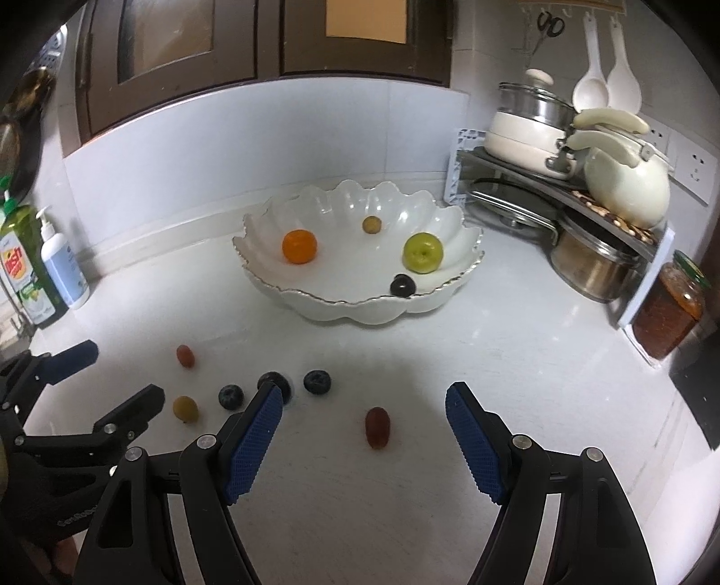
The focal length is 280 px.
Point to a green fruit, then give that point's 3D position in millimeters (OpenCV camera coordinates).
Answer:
(423, 252), at (66, -64, 304)

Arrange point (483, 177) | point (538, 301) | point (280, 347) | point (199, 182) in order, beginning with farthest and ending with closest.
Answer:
point (483, 177), point (199, 182), point (538, 301), point (280, 347)

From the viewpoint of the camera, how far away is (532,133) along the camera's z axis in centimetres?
30.0

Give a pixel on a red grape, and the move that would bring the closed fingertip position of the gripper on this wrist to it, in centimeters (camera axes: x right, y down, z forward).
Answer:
(376, 427), offset (0.8, 4.7, 5.6)

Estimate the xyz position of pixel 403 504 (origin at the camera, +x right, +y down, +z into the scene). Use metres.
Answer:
(0.027, 0.132, 0.153)

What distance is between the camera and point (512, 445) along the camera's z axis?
0.068m

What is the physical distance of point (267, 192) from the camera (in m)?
0.418

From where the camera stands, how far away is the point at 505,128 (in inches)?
12.99

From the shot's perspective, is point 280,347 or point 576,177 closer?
point 280,347

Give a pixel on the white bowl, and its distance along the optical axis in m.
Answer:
(314, 301), 0.205 m

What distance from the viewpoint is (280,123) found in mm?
351

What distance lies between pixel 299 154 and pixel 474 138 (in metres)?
0.318

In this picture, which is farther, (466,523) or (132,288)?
(132,288)

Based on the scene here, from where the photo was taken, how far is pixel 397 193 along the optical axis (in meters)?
0.393

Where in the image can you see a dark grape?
(284, 384)

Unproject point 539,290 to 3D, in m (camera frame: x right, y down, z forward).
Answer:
(0.243, -0.027, 0.331)

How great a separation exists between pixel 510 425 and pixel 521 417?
0.048 ft

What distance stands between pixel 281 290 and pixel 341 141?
1.092 feet

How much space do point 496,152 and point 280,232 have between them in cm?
36.2

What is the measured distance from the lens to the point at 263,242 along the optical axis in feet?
1.047

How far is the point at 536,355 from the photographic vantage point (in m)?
0.248
